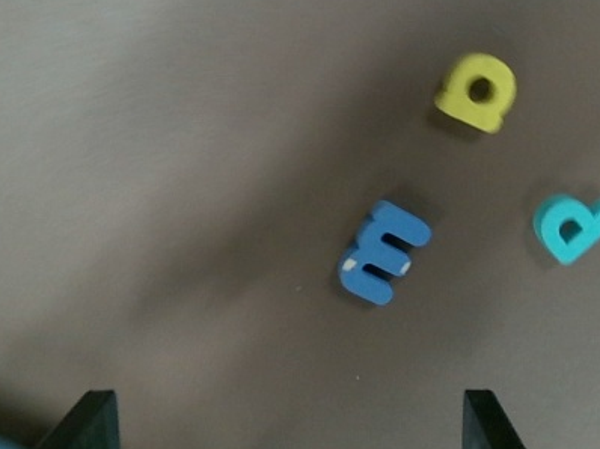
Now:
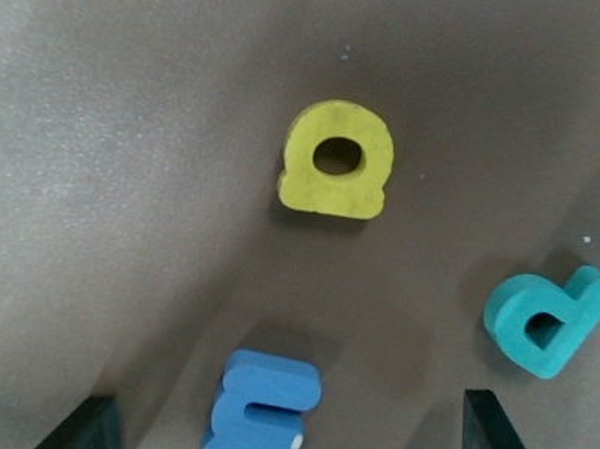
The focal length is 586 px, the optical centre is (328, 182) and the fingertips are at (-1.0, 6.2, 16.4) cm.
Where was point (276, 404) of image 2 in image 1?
[401, 238]
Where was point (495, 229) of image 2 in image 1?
[555, 161]
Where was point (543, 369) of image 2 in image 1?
[564, 257]
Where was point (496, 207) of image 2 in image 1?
[559, 147]
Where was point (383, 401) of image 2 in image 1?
[462, 255]
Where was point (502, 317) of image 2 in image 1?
[547, 217]
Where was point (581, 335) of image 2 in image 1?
[592, 239]
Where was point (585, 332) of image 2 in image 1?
[595, 238]
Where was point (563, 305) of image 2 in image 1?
[585, 217]
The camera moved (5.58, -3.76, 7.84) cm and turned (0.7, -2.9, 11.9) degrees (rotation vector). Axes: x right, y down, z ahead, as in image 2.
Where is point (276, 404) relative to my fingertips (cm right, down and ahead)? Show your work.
Match in image 1: (401, 238)
Lens distortion: small
Corrected for the turn = (401, 238) rotated by (-0.7, 2.9, -11.9) degrees = (442, 226)
Parallax in y = 226 − 404 = -178 px
Pixels from centre = 226 − 182 = 44 px
Depth = (focal length × move down − pixels from centre × move ahead) / parallax = (586 × (-3.76) − 44 × 7.84) / (-178) = (-2203.36 − 344.96) / (-178) = -2548.32 / (-178) = 14.3 cm
Right of the camera = (x − centre x) × depth / focal length = (276 − 328) × 14.3 / 586 = -1.3 cm
Down from the camera = (y − centre y) × depth / focal length = (404 − 182) × 14.3 / 586 = 5.4 cm
Offset = (right, down, depth) − fingertips = (-1.3, 5.4, 14.3) − (-1.0, 6.2, 16.4) = (-0.3, -0.8, -2.1) cm
Between the fingers? yes
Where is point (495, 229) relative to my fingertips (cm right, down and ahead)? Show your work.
Match in image 1: (555, 161)
Lens distortion: small
Corrected for the turn = (555, 161) rotated by (-0.7, 2.9, -11.9) degrees = (581, 117)
Parallax in y = 117 − 229 = -112 px
Pixels from centre = 117 − 182 = -65 px
Depth = (focal length × move down − pixels from centre × move ahead) / parallax = (586 × (-3.76) − (-65) × 7.84) / (-112) = (-2203.36 − (-509.6)) / (-112) = -1693.76 / (-112) = 15.1 cm
Right of the camera = (x − centre x) × depth / focal length = (495 − 328) × 15.1 / 586 = 4.3 cm
Down from the camera = (y − centre y) × depth / focal length = (229 − 182) × 15.1 / 586 = 1.2 cm
Offset = (right, down, depth) − fingertips = (4.3, 1.2, 15.1) − (-1.0, 6.2, 16.4) = (5.3, -5.0, -1.3) cm
Between the fingers? no
